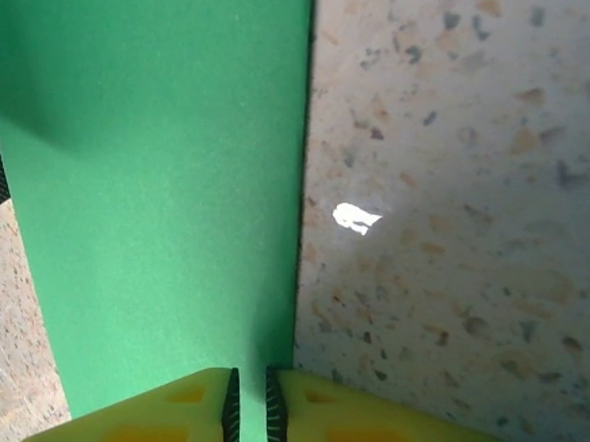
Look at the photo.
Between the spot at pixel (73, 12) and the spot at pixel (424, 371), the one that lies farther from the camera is the spot at pixel (73, 12).
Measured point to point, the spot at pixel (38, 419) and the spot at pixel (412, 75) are 23 centimetres apart.
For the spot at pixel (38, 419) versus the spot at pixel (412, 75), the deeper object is the spot at pixel (38, 419).
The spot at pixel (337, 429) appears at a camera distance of 7 centimetres.
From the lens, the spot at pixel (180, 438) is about 7 centimetres away.
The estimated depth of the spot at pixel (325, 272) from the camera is 8 centimetres.
